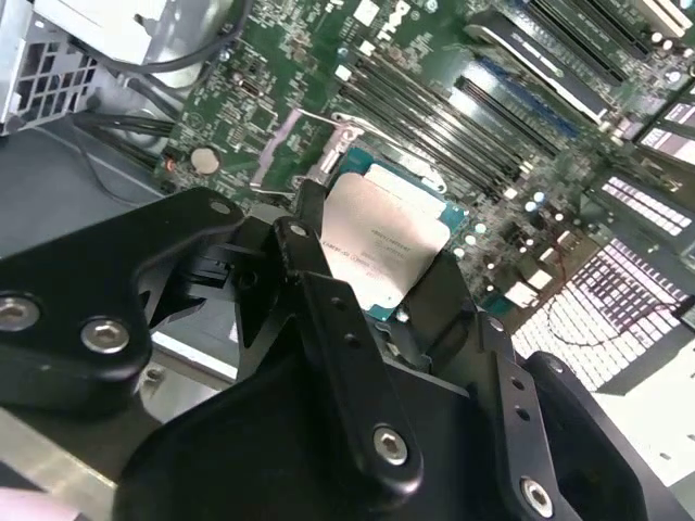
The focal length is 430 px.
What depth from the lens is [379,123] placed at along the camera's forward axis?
311mm

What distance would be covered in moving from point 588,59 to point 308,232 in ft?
0.910

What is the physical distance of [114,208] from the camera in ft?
0.938

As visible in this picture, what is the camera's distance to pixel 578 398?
0.327 ft

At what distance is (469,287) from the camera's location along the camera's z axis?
0.380 metres

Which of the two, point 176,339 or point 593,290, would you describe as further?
point 593,290

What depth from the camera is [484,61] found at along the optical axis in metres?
0.284

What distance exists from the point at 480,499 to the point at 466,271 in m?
0.316

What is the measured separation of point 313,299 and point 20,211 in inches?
9.26

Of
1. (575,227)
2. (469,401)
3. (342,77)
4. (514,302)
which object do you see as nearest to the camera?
(469,401)

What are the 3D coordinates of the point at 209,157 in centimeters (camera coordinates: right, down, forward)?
(-10.2, -7.5, 31.9)

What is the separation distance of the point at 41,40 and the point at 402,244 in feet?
0.753

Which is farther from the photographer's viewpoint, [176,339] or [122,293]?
[176,339]

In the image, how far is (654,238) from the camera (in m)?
0.265

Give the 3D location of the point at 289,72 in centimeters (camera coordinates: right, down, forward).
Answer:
(-3.9, -12.9, 29.6)

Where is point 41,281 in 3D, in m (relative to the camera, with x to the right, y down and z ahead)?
(-0.046, 0.004, 0.064)

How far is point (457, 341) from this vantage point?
0.121m

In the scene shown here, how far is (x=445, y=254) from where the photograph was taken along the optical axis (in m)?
0.145

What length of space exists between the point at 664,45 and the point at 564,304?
0.610 ft

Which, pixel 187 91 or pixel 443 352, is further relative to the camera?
pixel 187 91

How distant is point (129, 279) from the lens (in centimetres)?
7.3

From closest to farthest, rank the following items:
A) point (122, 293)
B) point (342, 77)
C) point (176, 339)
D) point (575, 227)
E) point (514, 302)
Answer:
point (122, 293), point (176, 339), point (342, 77), point (575, 227), point (514, 302)

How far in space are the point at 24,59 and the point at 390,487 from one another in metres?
0.275
